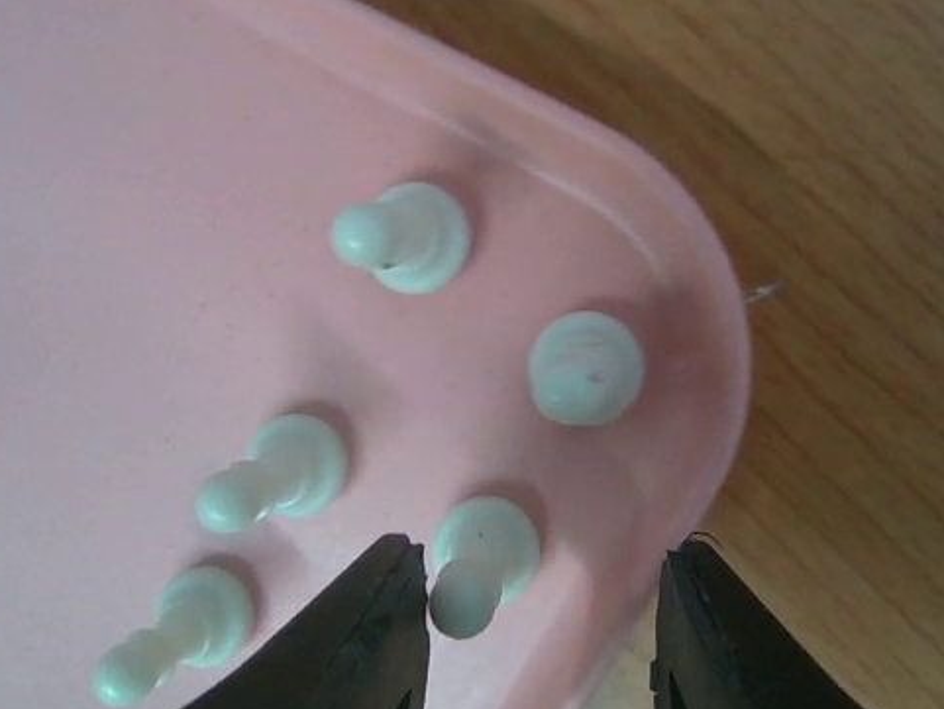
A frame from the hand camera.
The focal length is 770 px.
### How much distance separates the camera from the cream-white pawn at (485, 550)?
11.1 centimeters

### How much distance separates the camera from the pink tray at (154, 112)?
12.2 centimeters

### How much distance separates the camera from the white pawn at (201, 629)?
12.0 centimeters

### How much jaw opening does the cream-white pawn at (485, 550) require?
1.5 centimeters

